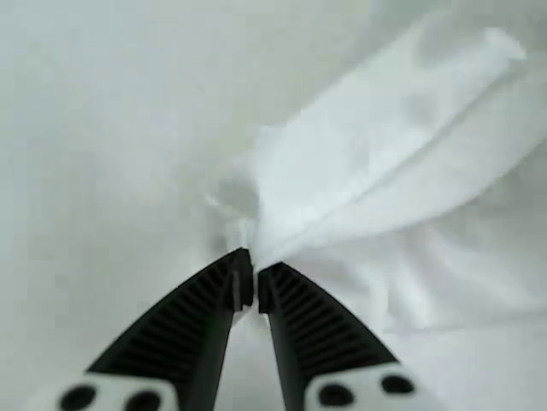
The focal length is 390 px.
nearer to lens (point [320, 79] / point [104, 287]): point [320, 79]
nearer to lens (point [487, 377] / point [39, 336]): point [487, 377]
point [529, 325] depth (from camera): 21.1 centimeters
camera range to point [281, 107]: 22.5 centimeters
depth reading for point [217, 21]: 22.4 centimeters
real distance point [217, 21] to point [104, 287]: 19.4 centimeters
